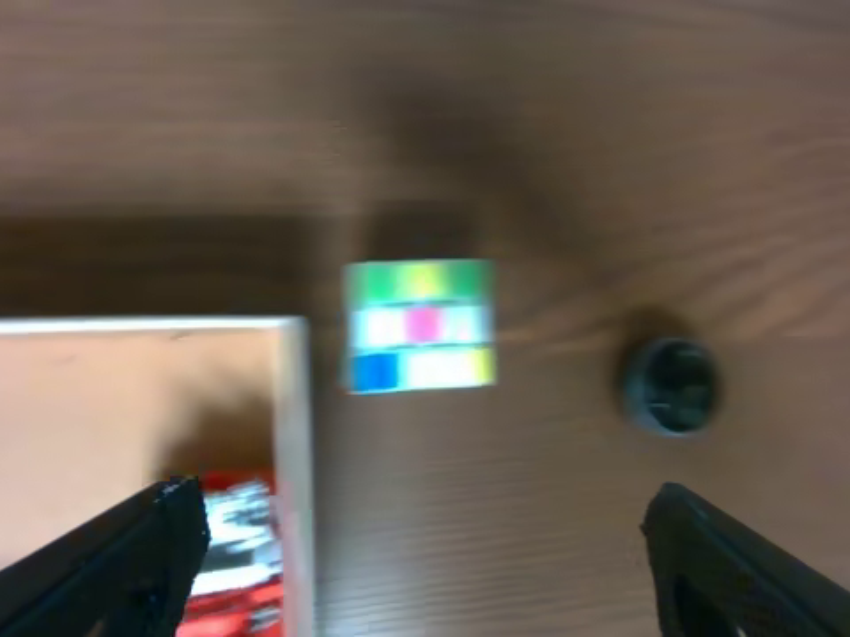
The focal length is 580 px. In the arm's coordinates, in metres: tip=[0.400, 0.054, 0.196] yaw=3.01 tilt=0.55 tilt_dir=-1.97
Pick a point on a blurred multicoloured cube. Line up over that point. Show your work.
Blurred multicoloured cube: at (420, 326)
Going straight down, the gripper lands at: (357, 425)
Error right in the picture: about 0.023 m
Error up in the picture: about 0.046 m
Picture right, in the arm's axes = (cos(yaw), sin(yaw)) = (cos(3.01), sin(3.01)) = (-0.991, 0.131)
Picture up, in the arm's axes = (-sin(yaw), cos(yaw)) = (-0.131, -0.991)
Move = error right * picture right + error up * picture up = 0.023 * (-0.991, 0.131) + 0.046 * (-0.131, -0.991) = (-0.029, -0.043) m
Goal = tip + move = (0.400, 0.054) + (-0.029, -0.043) = (0.371, 0.011) m
Length of the move = sqrt((-0.029)^2 + (-0.043)^2) = 0.052 m
Lined up before the move (within 0.02 m)? 0.052 >= 0.02, so no
